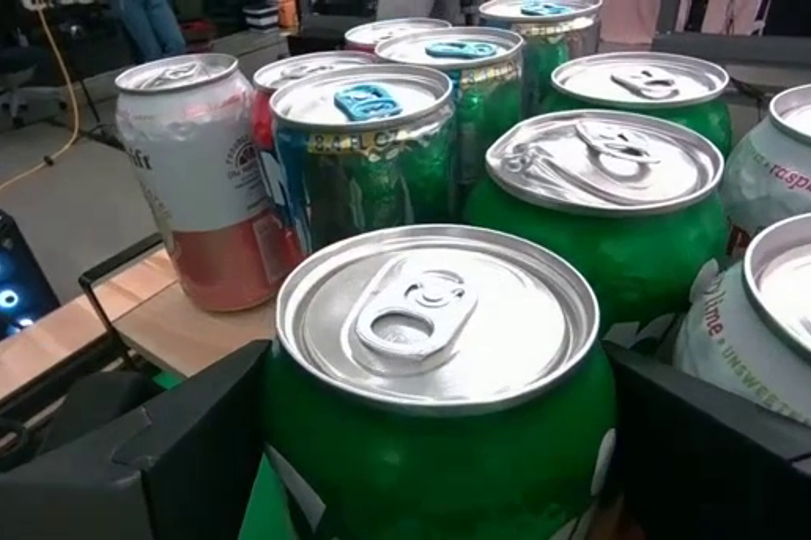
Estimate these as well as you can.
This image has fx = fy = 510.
- If the gripper pulled the red Coca-Cola can at x=273, y=71 sideways toward itself, which way would the red Coca-Cola can at x=273, y=71 slide, right or left, from the camera's view?
- right
- When a scanner sweeps this picture from top to bottom, does it reach the pink-white can at x=185, y=103 earlier than the green can at x=440, y=380?
- yes
- In pixel coordinates, is x of the green can at x=440, y=380 minus x of the pink-white can at x=185, y=103 negative or positive?
- positive
- From the camera's view, is it untrue that the red Coca-Cola can at x=273, y=71 is not to the right of the green can at x=440, y=380?
- no
